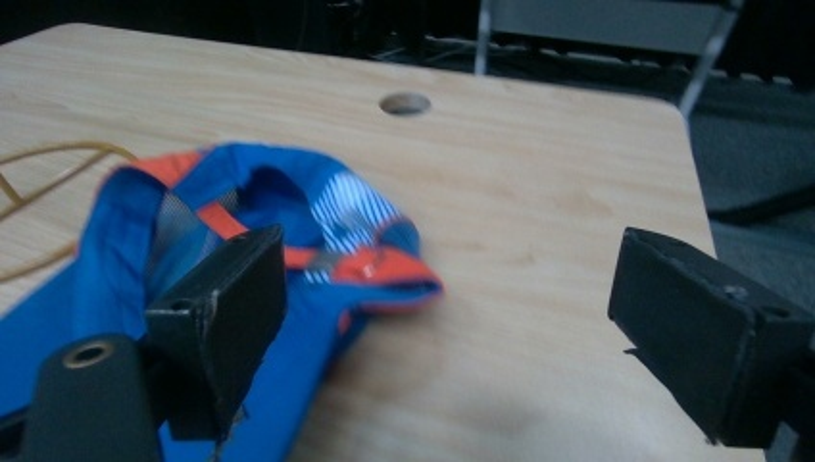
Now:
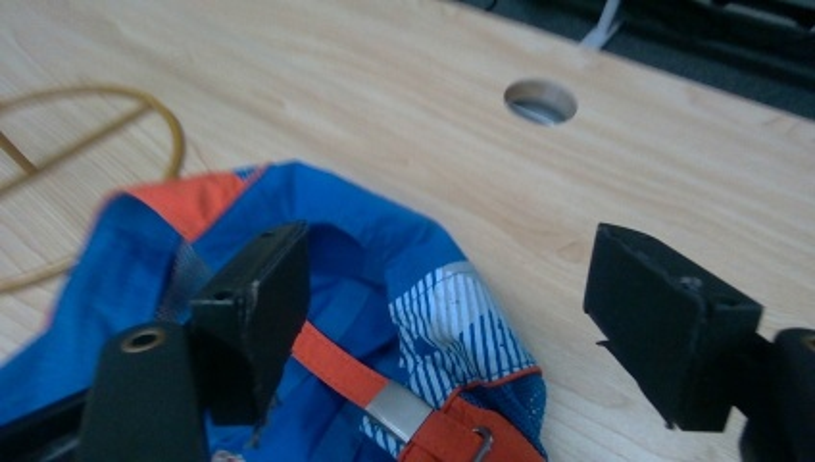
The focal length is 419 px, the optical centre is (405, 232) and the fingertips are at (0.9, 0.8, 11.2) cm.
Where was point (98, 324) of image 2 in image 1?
[109, 253]
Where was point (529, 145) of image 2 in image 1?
[402, 129]
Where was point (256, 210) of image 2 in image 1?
[212, 169]
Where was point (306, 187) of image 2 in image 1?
[244, 156]
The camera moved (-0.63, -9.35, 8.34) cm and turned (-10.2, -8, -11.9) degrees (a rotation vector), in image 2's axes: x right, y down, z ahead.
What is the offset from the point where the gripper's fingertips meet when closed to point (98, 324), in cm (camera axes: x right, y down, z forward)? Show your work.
In image 1: (109, 253)
Lens distortion: small
Corrected for the turn = (109, 253) rotated by (10.2, 8, 11.9) degrees = (194, 128)
Disparity in y = 128 - 324 = -196 px
Pixels from centre = 128 - 232 = -104 px
Depth = (focal length × move down - pixels from centre × move ahead) / disparity = (419 × (-9.35) - (-104) × 8.34) / (-196) = (-3917.65 - (-867.36)) / (-196) = -3050.29 / (-196) = 15.6 cm
Right of the camera ≈ -11.6 cm
Down from the camera ≈ 3.5 cm
From the fingertips = (right, down, depth) - fingertips = (-11.6, 3.5, 15.6) - (0.9, 0.8, 11.2) = (-12.5, 2.7, 4.4) cm
Would the fingertips close on that exact spot? no
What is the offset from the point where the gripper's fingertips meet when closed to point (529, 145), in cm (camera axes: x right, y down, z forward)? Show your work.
In image 1: (402, 129)
Lens distortion: small
Corrected for the turn = (402, 129) rotated by (10.2, 8, 11.9) degrees = (493, 52)
Disparity in y = 52 - 145 = -93 px
Pixels from centre = 52 - 232 = -180 px
Depth = (focal length × move down - pixels from centre × move ahead) / disparity = (419 × (-9.35) - (-180) × 8.34) / (-93) = (-3917.65 - (-1501.2)) / (-93) = -2416.45 / (-93) = 26.0 cm
Right of the camera = (x - centre x) × depth / focal length = (529 - 405) × 26.0 / 419 = 7.7 cm
Down from the camera = (y - centre y) × depth / focal length = (145 - 232) × 26.0 / 419 = -5.4 cm
From the fingertips = (right, down, depth) - fingertips = (7.7, -5.4, 26.0) - (0.9, 0.8, 11.2) = (6.8, -6.2, 14.8) cm
Would the fingertips close on that exact spot? no
